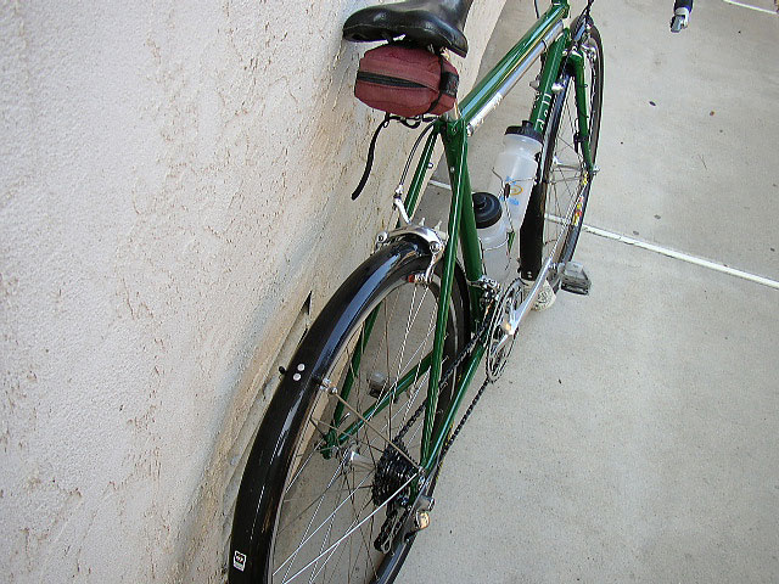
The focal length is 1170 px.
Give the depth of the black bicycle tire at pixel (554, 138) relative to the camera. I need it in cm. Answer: Maybe 208.5 cm.
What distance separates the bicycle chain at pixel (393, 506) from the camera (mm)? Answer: It's roughly 1783 mm from the lens.
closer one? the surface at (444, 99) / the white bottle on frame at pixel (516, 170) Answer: The surface at (444, 99), it seems.
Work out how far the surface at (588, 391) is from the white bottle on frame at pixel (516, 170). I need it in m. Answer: Just about 0.507 m.
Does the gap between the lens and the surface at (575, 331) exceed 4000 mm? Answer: no
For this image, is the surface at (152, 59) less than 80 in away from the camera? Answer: yes
